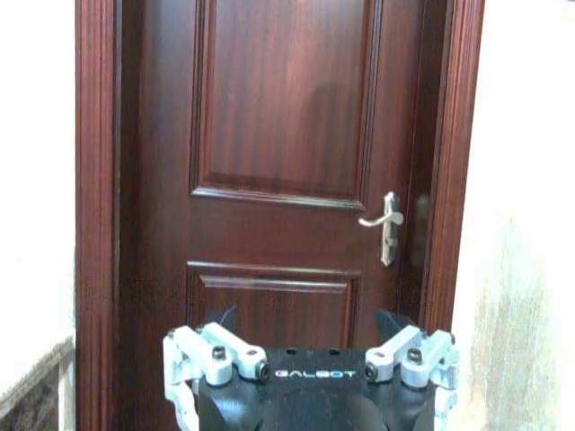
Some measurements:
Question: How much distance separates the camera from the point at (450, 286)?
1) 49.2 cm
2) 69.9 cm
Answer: 2)

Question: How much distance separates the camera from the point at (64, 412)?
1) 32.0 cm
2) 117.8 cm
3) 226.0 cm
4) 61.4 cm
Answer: 4)

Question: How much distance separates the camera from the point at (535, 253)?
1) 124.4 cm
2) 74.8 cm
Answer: 2)

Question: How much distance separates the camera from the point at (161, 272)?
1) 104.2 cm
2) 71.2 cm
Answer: 2)

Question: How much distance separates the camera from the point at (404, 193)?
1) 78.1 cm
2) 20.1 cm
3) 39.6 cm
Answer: 1)

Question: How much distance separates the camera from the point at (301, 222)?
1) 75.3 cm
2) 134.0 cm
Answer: 1)

